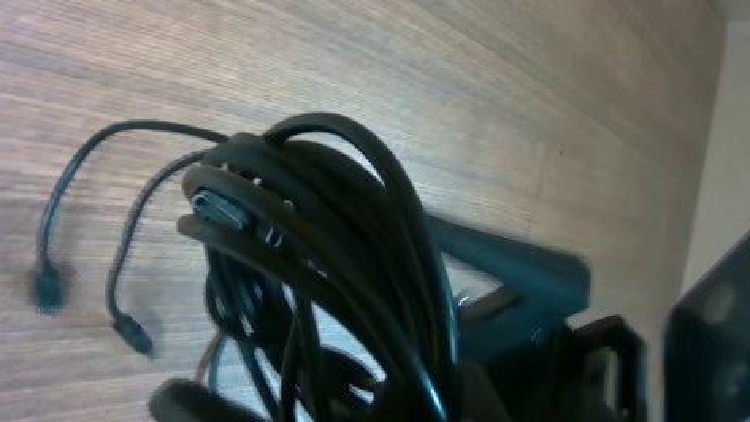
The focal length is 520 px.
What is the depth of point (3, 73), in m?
0.194
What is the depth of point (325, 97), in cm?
29.7
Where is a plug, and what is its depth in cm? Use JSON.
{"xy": [129, 327], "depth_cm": 23.7}
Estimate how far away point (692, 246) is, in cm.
80.8
